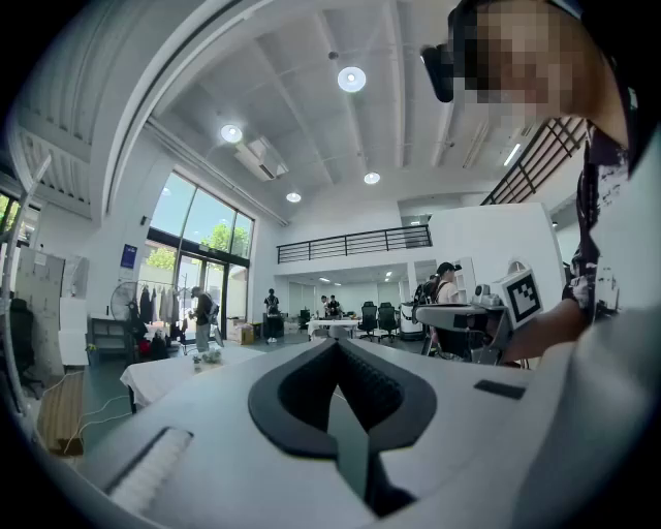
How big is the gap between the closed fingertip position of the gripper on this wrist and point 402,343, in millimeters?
4494

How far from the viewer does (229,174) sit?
13.253 ft

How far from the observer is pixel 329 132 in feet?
12.90

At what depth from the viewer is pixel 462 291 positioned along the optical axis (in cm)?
264.1

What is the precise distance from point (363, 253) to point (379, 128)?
4.21 m

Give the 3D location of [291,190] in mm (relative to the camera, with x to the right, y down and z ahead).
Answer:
(-1557, -3049, 5985)

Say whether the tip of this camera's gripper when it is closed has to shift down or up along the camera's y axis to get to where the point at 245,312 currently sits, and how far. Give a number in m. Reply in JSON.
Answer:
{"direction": "down", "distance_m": 1.704}

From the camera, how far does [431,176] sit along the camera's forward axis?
5.10 m

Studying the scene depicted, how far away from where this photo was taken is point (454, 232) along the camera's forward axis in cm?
326.1

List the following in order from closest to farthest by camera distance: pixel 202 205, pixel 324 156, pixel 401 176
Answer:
pixel 202 205, pixel 324 156, pixel 401 176

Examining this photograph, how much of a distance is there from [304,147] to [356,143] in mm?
1675

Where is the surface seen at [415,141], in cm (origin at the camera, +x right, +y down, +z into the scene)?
(290.1, -417.3, 405.1)

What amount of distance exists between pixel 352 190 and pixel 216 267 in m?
5.87

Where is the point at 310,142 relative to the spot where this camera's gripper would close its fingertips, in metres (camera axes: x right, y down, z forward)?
(-0.589, -3.757, 3.877)

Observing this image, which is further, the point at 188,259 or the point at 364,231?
the point at 364,231

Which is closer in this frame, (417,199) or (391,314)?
(391,314)

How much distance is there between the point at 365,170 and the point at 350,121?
2103 millimetres

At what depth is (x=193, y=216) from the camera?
11.780 feet

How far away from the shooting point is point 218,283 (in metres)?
4.36

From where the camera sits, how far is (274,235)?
663.2 cm

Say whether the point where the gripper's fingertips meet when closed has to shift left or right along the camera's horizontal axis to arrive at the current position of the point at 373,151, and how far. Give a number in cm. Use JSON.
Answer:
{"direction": "right", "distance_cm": 152.1}

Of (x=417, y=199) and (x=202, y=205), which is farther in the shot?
(x=417, y=199)

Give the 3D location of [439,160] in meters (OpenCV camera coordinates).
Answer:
(4.144, -3.929, 4.524)

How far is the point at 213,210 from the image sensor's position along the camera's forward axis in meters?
4.23

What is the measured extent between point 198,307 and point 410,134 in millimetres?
7212

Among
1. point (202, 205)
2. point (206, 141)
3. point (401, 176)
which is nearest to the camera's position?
point (206, 141)

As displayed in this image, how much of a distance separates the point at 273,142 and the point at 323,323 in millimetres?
5348
